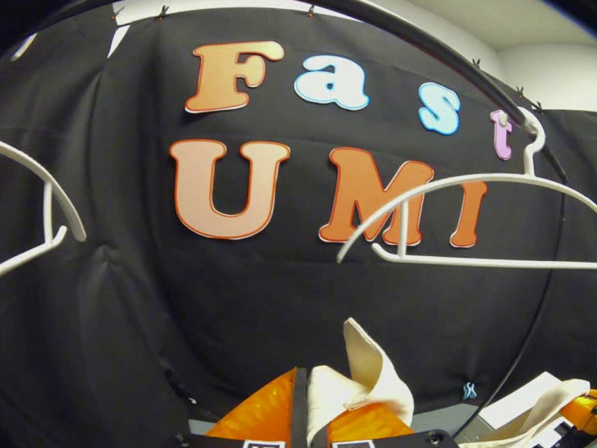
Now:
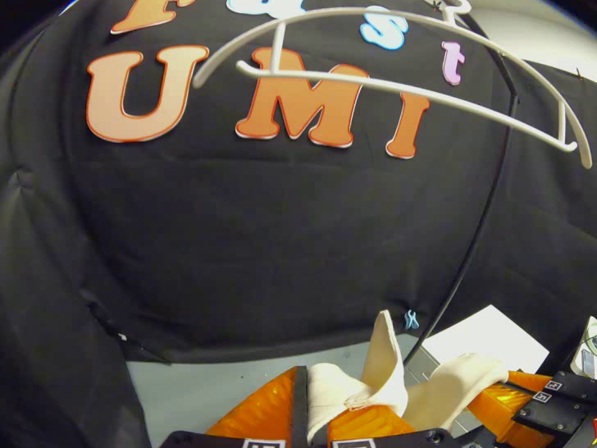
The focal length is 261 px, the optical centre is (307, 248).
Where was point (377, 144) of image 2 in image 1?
[442, 237]
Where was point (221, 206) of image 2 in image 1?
[305, 299]
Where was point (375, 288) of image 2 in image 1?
[438, 366]
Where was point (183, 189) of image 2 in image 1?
[270, 283]
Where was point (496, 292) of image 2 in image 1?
[552, 358]
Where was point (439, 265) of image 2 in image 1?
[498, 340]
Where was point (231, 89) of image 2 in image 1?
[310, 188]
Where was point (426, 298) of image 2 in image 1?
[486, 370]
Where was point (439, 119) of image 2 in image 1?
[496, 199]
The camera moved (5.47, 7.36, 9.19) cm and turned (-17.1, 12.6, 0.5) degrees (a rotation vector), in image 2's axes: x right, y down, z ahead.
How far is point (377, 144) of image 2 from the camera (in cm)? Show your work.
In image 1: (442, 237)
Lens distortion: too large to triangulate
Depth ≈ 73.1 cm
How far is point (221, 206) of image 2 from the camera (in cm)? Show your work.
In image 1: (305, 299)
Lens distortion: too large to triangulate
Depth ≈ 67.8 cm
